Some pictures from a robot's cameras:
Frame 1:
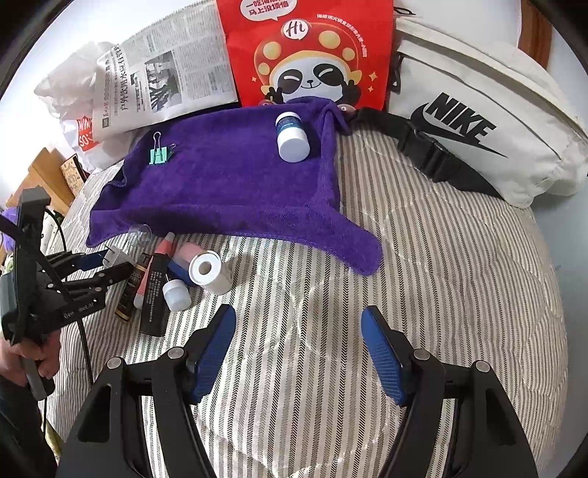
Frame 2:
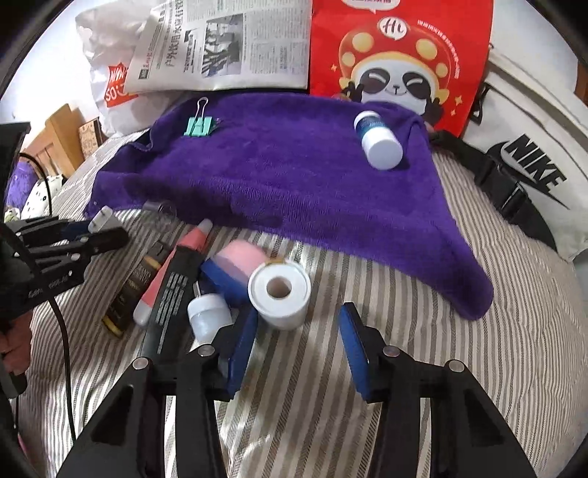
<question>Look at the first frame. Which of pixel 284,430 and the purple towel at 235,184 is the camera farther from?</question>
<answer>That's the purple towel at 235,184.</answer>
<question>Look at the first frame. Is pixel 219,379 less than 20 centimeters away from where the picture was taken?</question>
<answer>yes</answer>
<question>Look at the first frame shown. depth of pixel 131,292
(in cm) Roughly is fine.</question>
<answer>It's roughly 18 centimeters from the lens.</answer>
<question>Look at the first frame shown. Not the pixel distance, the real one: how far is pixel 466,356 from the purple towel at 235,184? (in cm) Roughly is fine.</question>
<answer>Roughly 29 centimeters in a straight line.</answer>
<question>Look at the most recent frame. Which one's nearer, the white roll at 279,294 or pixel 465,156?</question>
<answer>I'd say the white roll at 279,294.</answer>
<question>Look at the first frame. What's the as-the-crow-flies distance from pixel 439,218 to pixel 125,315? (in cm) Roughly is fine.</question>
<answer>About 34 centimeters.</answer>
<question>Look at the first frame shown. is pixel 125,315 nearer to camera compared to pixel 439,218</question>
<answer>yes</answer>
